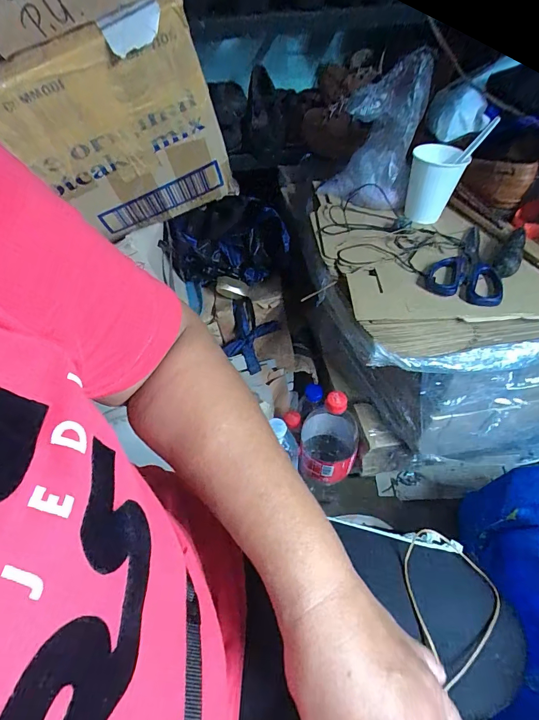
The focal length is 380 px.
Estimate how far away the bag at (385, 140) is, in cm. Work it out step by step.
Edges: (421, 47), (369, 208)
Physical size parallel to the image plane ≈ 24.5 cm
Size in the image = sqrt((421 - 369)^2 + (208 - 47)^2) = 169 px
Depth = focal length * physical size / size in the image = 380 * 24.5 / 169 = 55.1 cm
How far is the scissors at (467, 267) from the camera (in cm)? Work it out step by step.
Edges: (421, 281), (502, 281)
Physical size parallel to the image plane ≈ 10.2 cm
Size in the image = 502 - 421 = 81 px
Depth = focal length * physical size / size in the image = 380 * 10.2 / 81 = 47.9 cm
